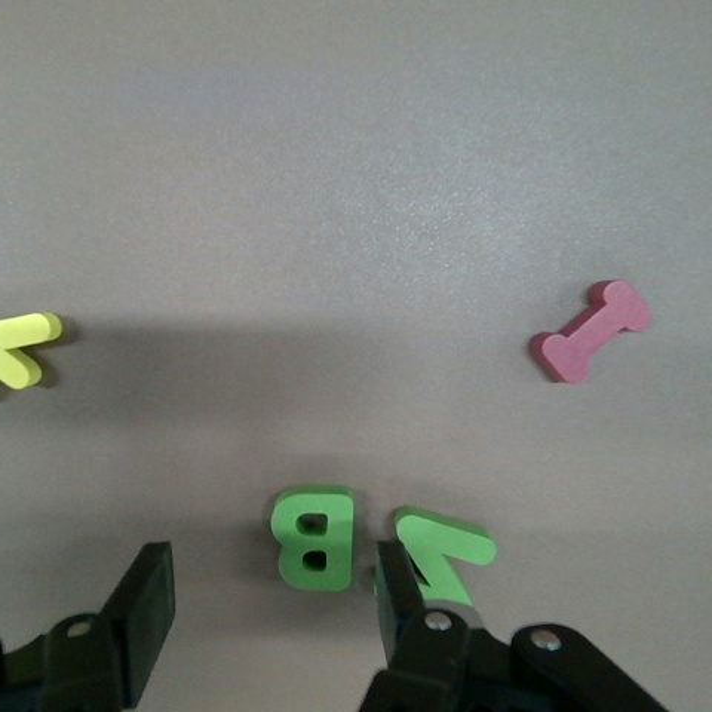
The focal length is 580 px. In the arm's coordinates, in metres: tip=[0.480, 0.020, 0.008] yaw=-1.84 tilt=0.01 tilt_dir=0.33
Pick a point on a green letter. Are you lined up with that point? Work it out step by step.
Green letter: at (313, 515)
Where the gripper would land: (275, 553)
Gap right in the picture ~ 0.012 m
Gap up in the picture ~ 0.010 m
Picture right, in the arm's axes = (cos(yaw), sin(yaw)) = (cos(-1.84), sin(-1.84)) = (-0.266, -0.964)
Picture up, in the arm's axes = (-sin(yaw), cos(yaw)) = (0.964, -0.266)
Move = gap right * picture right + gap up * picture up = 0.012 * (-0.266, -0.964) + 0.010 * (0.964, -0.266) = (0.006, -0.014) m
Target = tip + move = (0.480, 0.020) + (0.006, -0.014) = (0.486, 0.006) m
Length of the move = sqrt(0.006**2 + (-0.014)**2) = 0.015 m
Lined up (within 0.02 m)? 0.015 < 0.02, so yes
